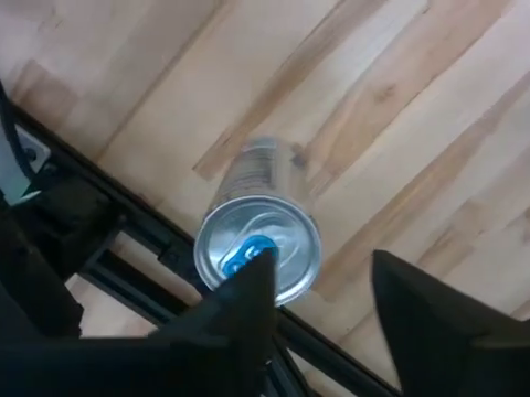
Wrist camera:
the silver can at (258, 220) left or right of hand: Left.
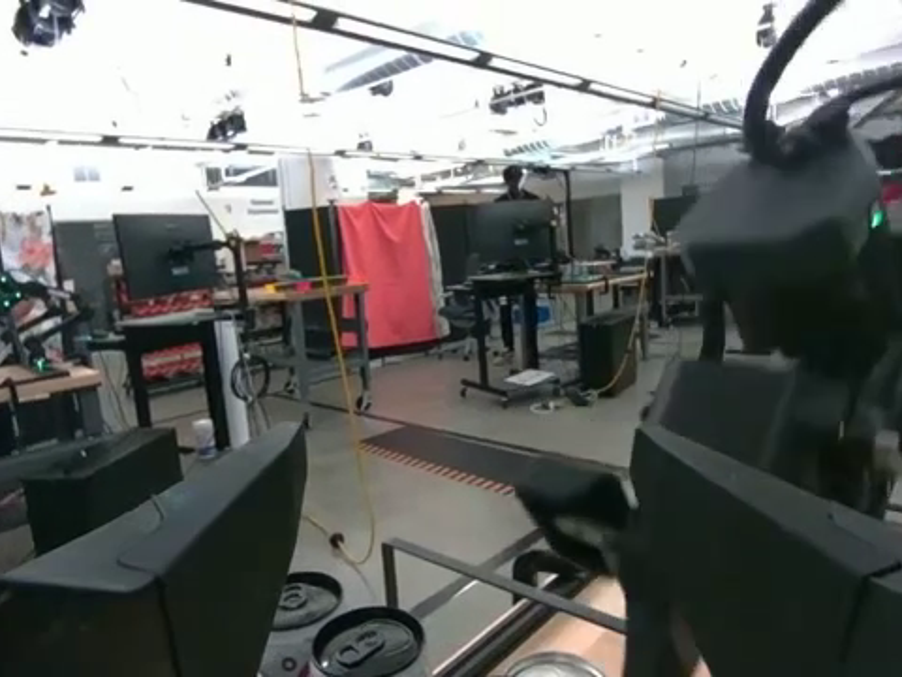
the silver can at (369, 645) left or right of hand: Left.
